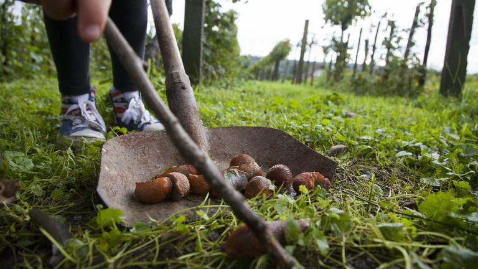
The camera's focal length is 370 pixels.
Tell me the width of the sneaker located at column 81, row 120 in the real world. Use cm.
Around 9.2 cm
